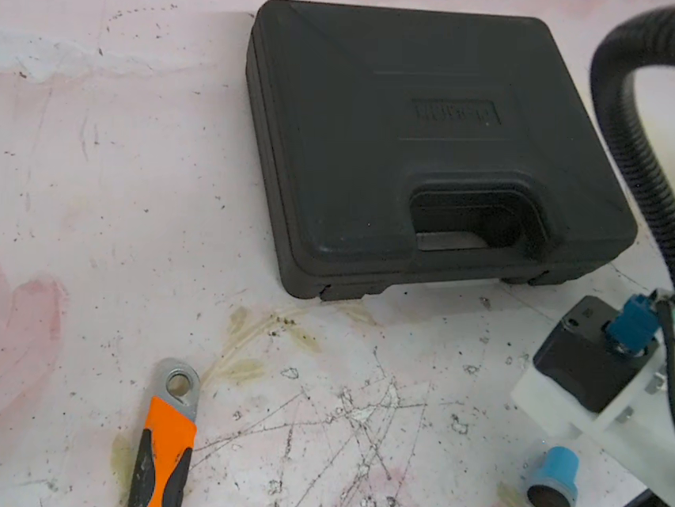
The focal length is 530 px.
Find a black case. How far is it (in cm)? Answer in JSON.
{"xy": [437, 170], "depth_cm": 32.4}
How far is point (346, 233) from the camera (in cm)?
29.5
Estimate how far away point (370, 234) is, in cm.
29.8
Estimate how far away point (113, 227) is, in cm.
33.9
